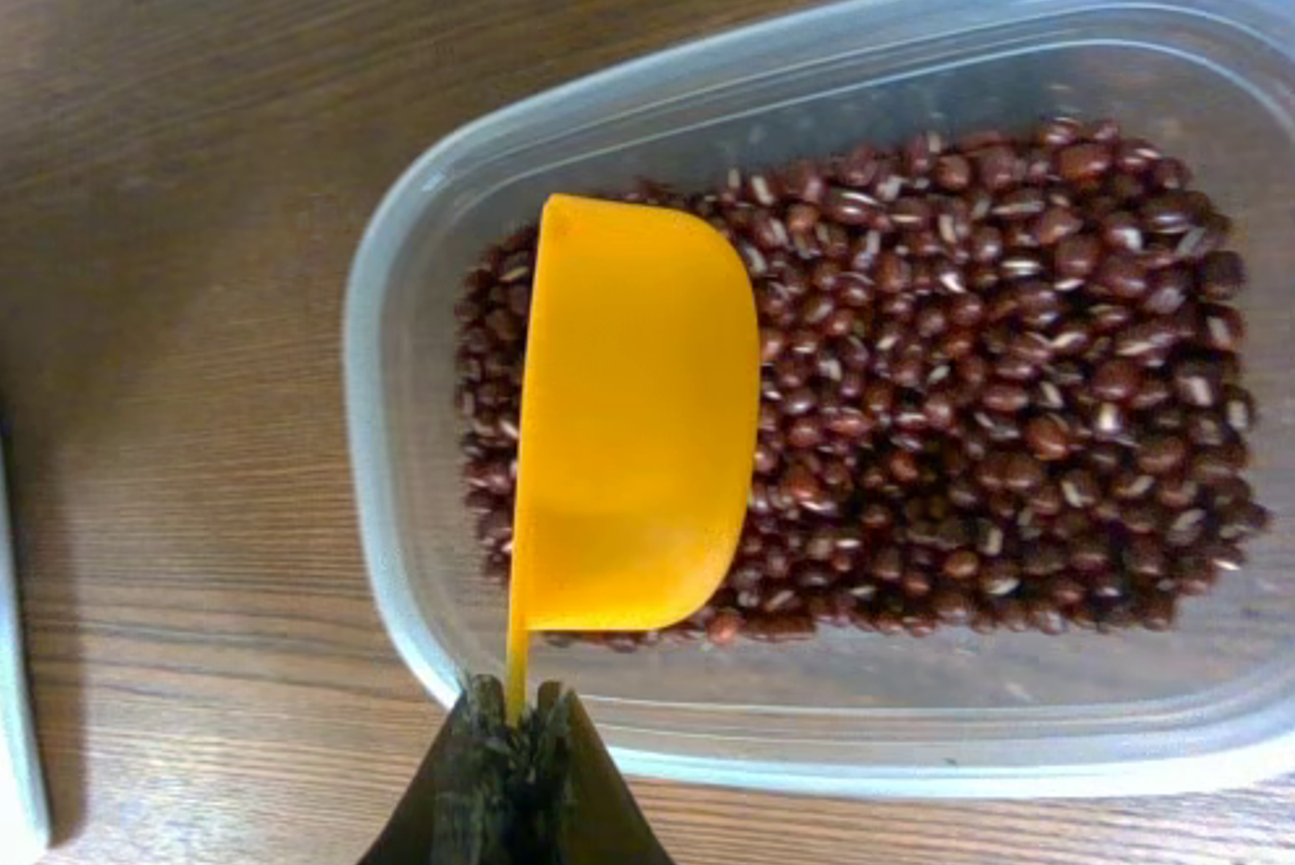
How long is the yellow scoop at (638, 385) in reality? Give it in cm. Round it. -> 6 cm
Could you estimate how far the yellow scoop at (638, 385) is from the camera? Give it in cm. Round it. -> 11 cm
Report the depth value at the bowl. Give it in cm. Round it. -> 12 cm
